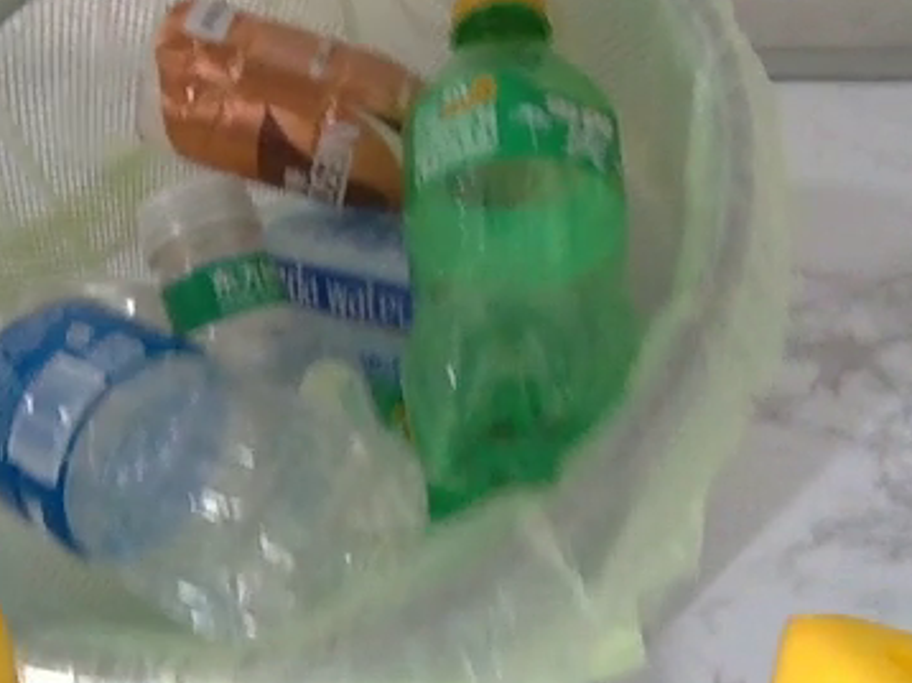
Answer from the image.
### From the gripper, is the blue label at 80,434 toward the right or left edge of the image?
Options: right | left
left

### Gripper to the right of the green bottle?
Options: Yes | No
No

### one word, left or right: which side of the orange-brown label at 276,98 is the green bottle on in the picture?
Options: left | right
right

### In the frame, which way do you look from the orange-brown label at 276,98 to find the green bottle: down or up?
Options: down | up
down

